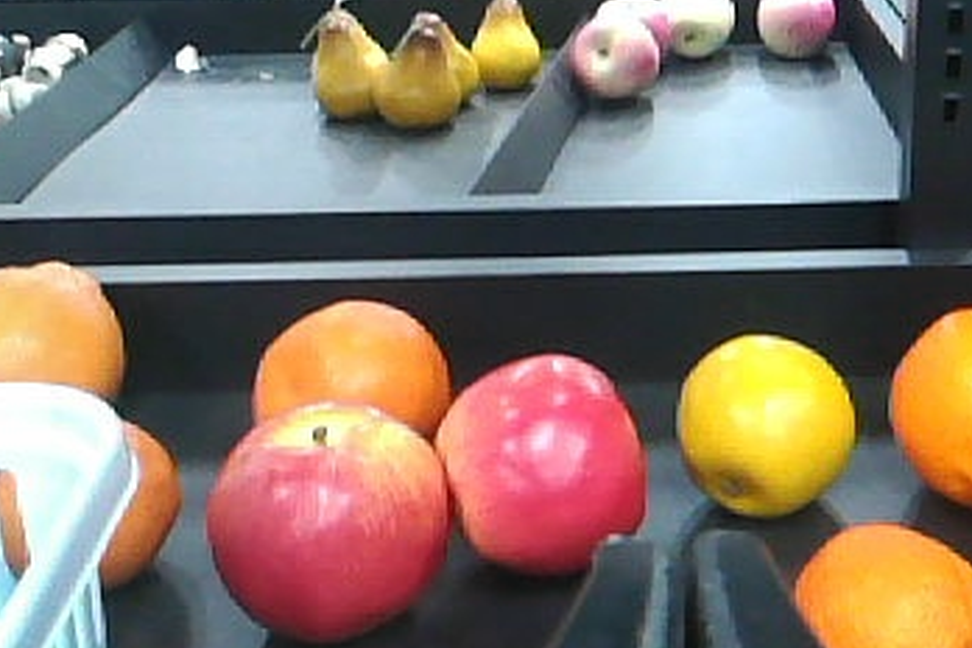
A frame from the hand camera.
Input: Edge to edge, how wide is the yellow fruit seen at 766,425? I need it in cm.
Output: roughly 8.3 cm
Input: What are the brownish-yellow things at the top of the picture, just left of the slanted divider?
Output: They are pears.
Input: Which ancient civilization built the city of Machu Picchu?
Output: Machu Picchu was built by the Inca.
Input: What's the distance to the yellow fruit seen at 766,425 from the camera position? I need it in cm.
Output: roughly 61.9 cm
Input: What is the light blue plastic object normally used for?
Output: It looks like a plastic basket, which is normally used for holding and carrying things.
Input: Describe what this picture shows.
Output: Two dark shelves hold apples, oranges, pears and other fruit, with a light blue plastic basket at the left and the dark tips of a gripper at the bottom.
